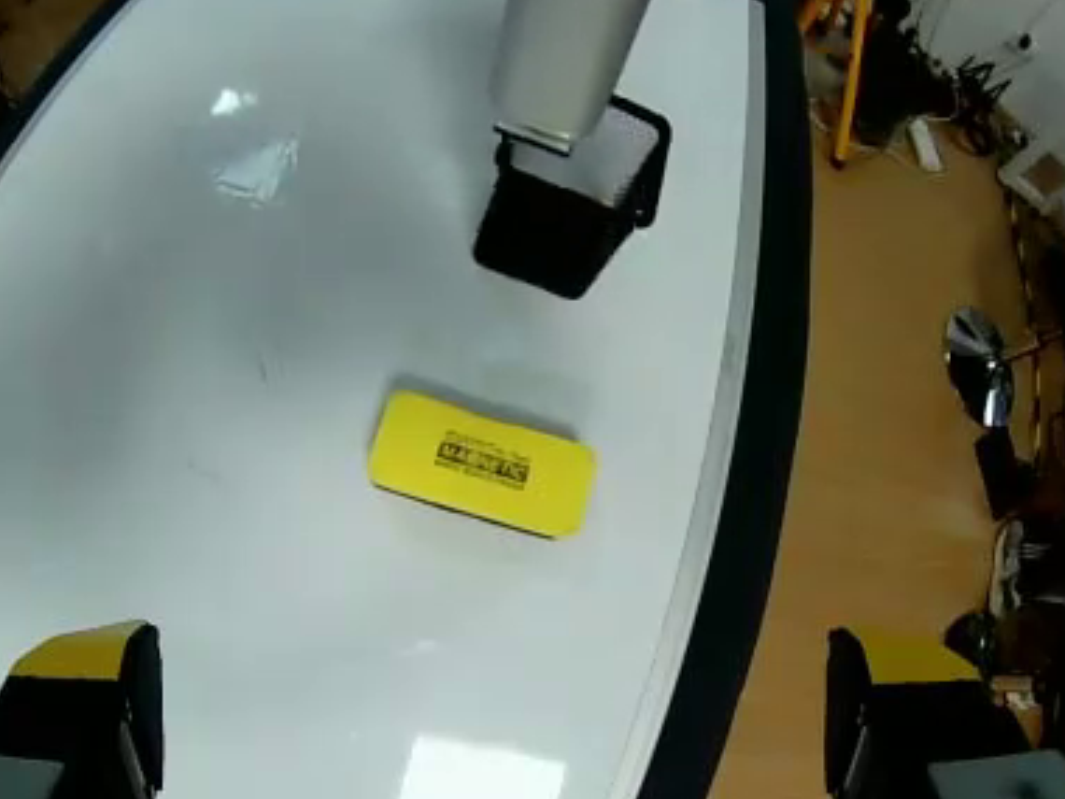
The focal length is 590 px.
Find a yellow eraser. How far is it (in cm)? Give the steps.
Position in the image: (438, 452)
Opposite edges: (376, 433), (588, 498)
Size in pixels = sqrt((588 - 376)^2 + (498 - 433)^2) = 222 px
True size: about 10.9 cm
Distance from the camera = focal length * true size / size in pixels = 590 * 10.9 / 222 = 29.0 cm
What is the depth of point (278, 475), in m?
0.301
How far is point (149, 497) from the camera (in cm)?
28.8
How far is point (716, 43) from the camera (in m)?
0.443
